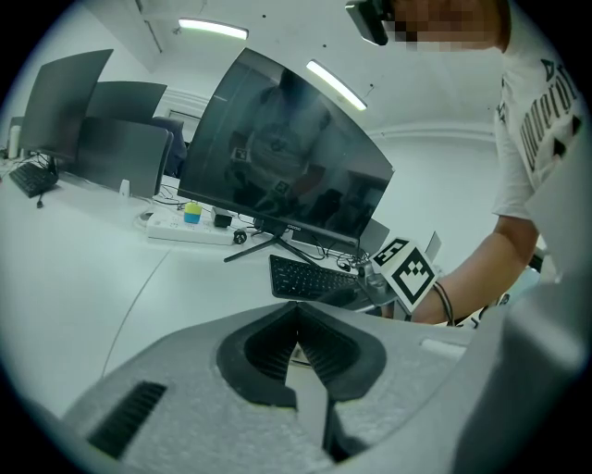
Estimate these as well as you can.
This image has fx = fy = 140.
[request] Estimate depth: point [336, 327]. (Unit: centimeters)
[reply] about 6.6 centimetres
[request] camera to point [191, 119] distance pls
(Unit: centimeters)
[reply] about 228.6 centimetres
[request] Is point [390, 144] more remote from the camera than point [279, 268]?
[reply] yes
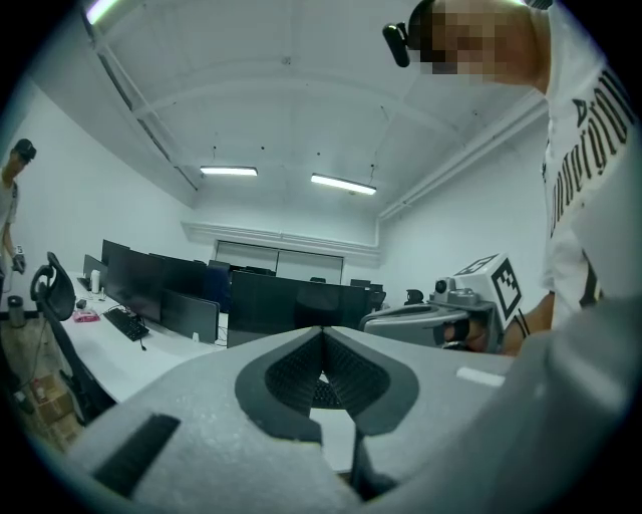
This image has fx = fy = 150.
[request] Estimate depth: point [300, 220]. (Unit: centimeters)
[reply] about 375.4 centimetres
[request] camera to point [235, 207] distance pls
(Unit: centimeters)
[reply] about 364.4 centimetres
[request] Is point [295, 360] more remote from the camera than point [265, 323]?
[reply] no
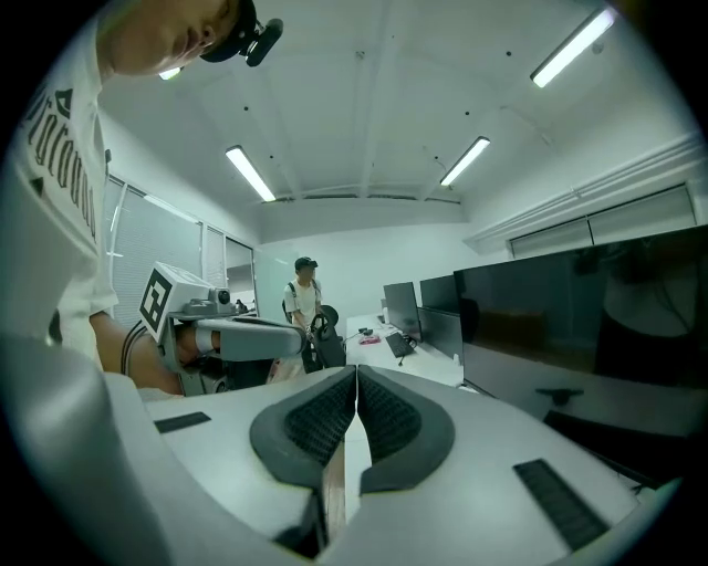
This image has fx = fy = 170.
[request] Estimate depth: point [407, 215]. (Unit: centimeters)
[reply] about 376.6 centimetres
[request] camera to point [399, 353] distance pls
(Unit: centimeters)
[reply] about 100.8 centimetres
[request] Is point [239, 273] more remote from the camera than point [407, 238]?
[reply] no
